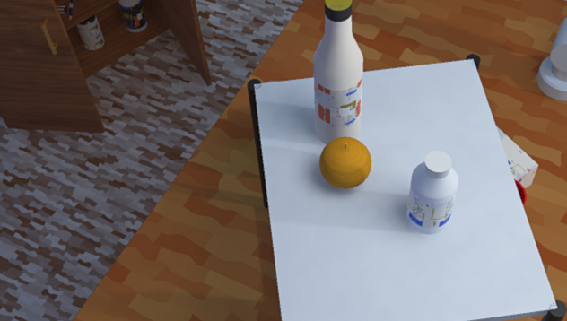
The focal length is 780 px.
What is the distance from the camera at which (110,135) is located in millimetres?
2340

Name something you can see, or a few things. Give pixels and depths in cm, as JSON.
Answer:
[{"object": "bottle", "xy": [337, 73], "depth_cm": 91.5}]

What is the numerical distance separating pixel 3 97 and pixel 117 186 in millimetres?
412

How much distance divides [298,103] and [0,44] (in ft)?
4.150

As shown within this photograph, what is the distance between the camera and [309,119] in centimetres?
106.0

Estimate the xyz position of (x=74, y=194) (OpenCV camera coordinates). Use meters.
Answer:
(-0.590, 0.095, 2.224)

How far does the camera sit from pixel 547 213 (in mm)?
1315

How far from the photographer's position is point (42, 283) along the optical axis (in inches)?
81.26

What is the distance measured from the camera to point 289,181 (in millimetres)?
1002

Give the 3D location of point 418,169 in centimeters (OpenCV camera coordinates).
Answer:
(15.6, 1.0, 89.3)

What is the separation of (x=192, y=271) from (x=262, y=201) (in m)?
0.174

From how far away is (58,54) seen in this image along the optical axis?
6.802 ft

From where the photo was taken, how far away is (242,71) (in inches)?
96.94

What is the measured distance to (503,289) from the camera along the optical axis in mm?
897
